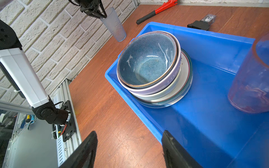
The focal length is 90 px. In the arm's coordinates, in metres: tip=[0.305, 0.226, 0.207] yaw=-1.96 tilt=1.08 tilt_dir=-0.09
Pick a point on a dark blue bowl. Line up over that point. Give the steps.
Dark blue bowl: pixel (145, 61)
Where the gripper would land: (154, 137)
Error right in the picture: about -0.003 m
Error up in the picture: about 0.188 m
Picture right, in the arm's axes = (cos(yaw), sin(yaw)) = (cos(-1.96), sin(-1.96)) = (-0.379, -0.925)
Picture up, in the arm's axes = (-sin(yaw), cos(yaw)) = (0.925, -0.379)
Move = error right * picture right + error up * picture up = -0.003 * (-0.379, -0.925) + 0.188 * (0.925, -0.379) = (0.175, -0.068) m
Goal = tip + move = (0.305, 0.226) + (0.175, -0.068) = (0.480, 0.158) m
Length of the move = sqrt(0.175^2 + (-0.068)^2) = 0.188 m
Lined up before moving (within 0.02 m)? 0.188 >= 0.02, so no
